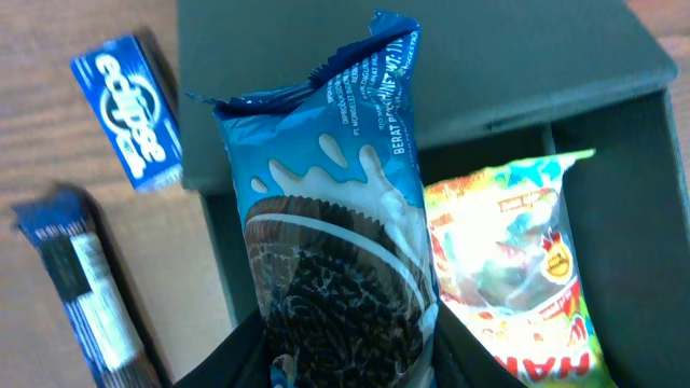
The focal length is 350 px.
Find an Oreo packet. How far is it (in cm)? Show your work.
Location: (317, 135)
Endpoints: (238, 209), (422, 197)
Apparent size = sqrt((422 - 238)**2 + (209 - 197)**2) = 184 px
Real size ~ 3.7 cm
Distance from the camera = focal length * real size / apparent size = 350 * 3.7 / 184 = 7.0 cm
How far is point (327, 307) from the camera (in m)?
0.064
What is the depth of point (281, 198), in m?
0.067
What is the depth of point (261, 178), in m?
0.068
